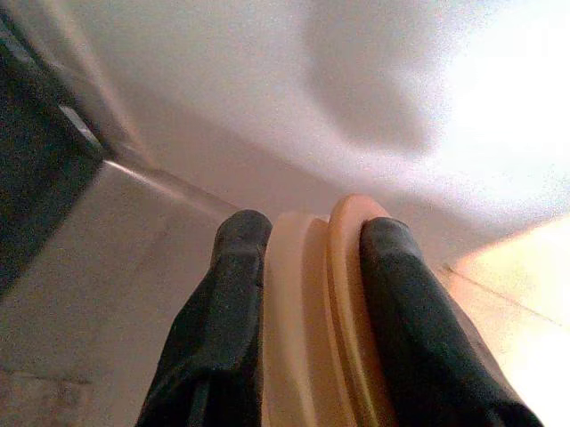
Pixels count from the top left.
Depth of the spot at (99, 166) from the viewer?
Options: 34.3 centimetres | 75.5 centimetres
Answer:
75.5 centimetres
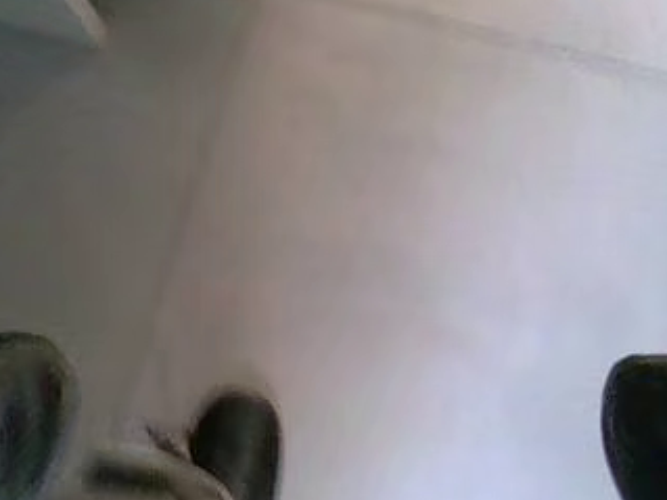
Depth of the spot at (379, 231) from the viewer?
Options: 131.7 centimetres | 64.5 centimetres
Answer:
64.5 centimetres
